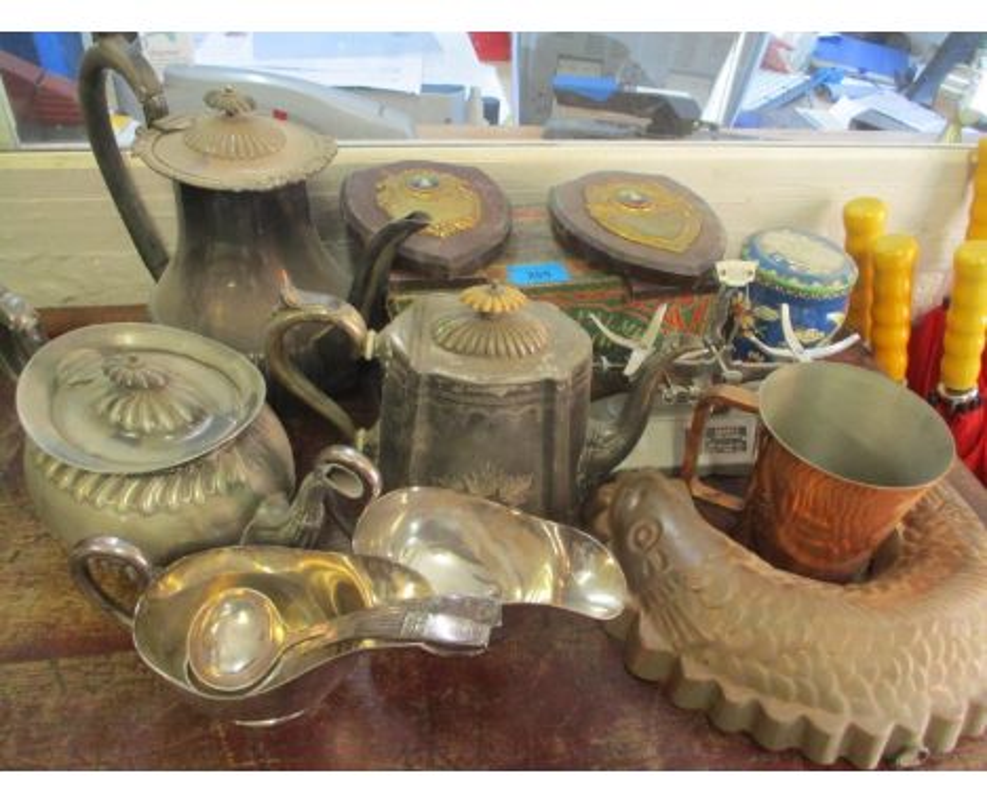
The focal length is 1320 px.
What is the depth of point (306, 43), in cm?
114.7
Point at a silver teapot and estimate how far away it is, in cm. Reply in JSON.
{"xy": [477, 397], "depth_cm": 73.1}
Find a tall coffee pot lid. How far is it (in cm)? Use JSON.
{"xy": [233, 146], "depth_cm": 79.5}
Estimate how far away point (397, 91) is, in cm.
112.7
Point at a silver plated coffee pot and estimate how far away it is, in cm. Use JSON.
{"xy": [216, 201], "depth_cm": 81.1}
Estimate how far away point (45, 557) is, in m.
0.80
